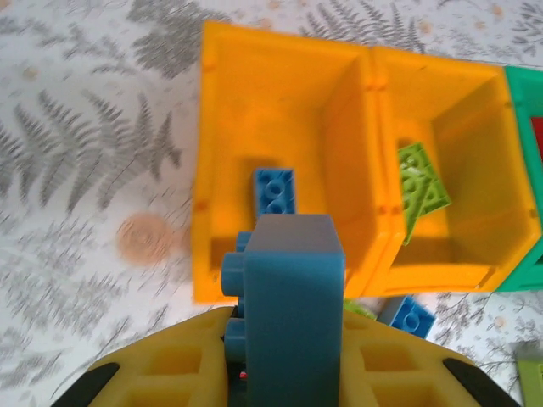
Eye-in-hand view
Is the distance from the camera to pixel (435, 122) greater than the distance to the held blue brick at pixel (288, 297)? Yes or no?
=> Yes.
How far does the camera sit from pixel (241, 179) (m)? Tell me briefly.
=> Pixel (241, 179) has a depth from the camera of 0.271m.
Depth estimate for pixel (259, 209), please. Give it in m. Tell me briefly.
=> The depth of pixel (259, 209) is 0.248m.
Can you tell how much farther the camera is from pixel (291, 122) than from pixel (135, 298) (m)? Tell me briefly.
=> Pixel (291, 122) sits deeper in the scene than pixel (135, 298), by 0.058m.
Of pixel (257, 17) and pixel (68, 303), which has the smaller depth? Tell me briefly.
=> Pixel (257, 17) and pixel (68, 303) differ in depth, and the closer of them is pixel (68, 303).
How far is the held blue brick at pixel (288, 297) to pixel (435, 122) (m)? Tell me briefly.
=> Measured point to point, the held blue brick at pixel (288, 297) and pixel (435, 122) are 0.321m apart.
